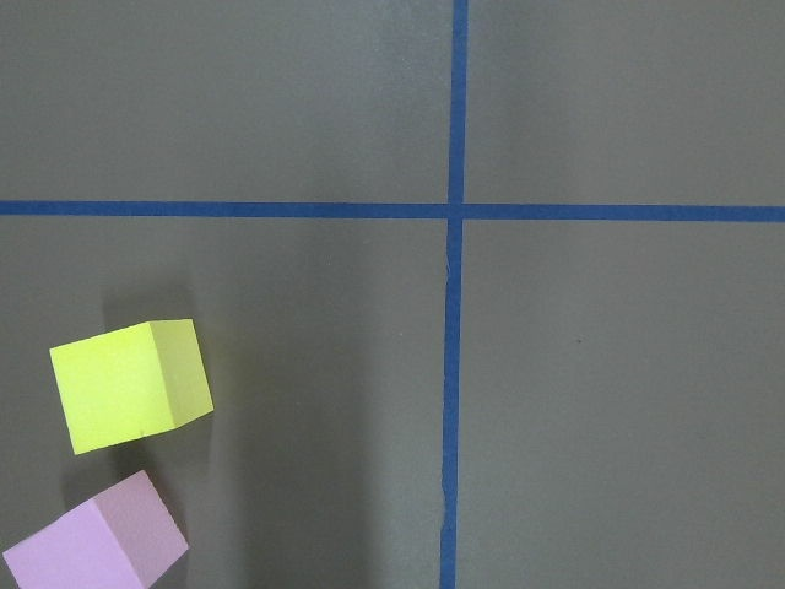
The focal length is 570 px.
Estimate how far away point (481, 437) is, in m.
0.367
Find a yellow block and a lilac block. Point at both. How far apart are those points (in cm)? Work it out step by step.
Yellow block: at (131, 383), depth ≈ 31.8 cm
Lilac block: at (118, 540), depth ≈ 31.6 cm
Difference across the image ≈ 8.8 cm
Depth difference = 31.8 − 31.6 = 0.2 cm
Distance = √(difference across the image² + depth difference²) = √(8.8² + 0.2²) = 8.8 cm
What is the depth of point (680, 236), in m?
0.363
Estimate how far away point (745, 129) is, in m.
0.362
